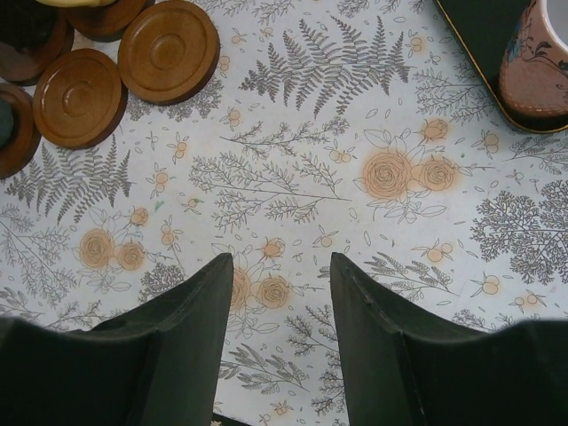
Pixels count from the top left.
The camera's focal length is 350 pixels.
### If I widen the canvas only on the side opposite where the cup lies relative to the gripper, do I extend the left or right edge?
Left

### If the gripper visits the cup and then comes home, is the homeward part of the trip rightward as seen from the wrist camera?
No

